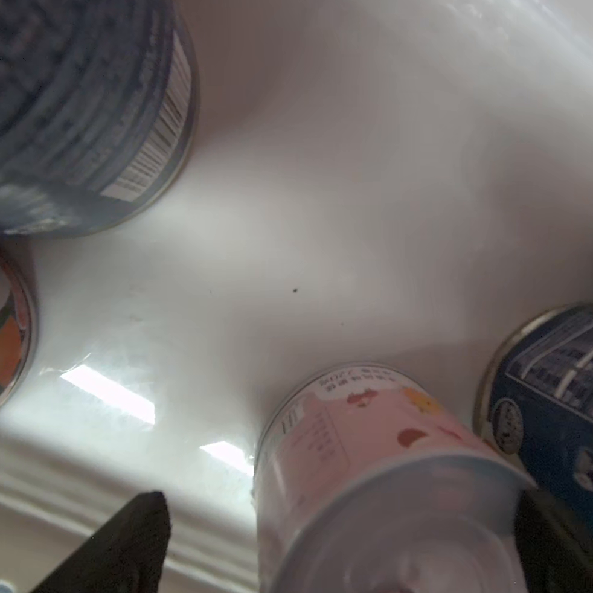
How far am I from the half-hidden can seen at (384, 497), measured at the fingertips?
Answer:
0.7 in.
